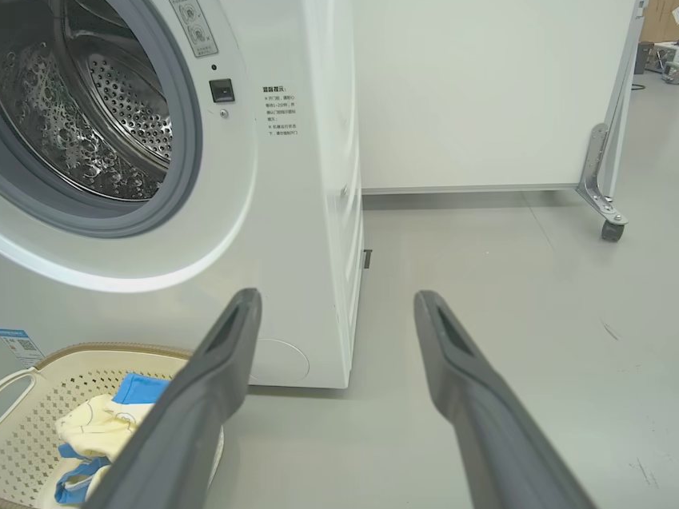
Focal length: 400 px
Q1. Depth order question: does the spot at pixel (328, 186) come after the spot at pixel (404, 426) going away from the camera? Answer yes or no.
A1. no

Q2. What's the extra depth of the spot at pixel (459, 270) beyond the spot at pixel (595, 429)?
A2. 12.2 inches

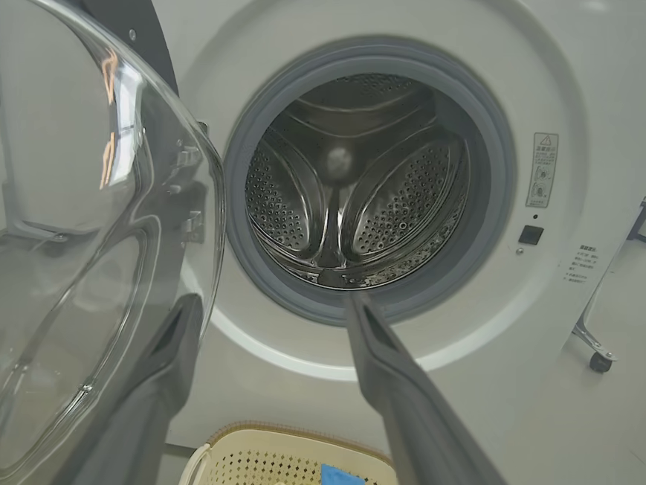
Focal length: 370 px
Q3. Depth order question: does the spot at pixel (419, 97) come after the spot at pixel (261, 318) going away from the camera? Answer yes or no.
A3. no

